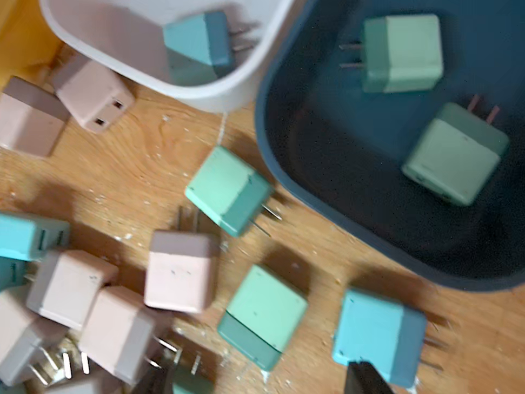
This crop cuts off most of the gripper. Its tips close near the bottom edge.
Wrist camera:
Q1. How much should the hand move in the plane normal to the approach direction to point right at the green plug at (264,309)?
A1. It's 0.1 inches right and 3.0 inches down.

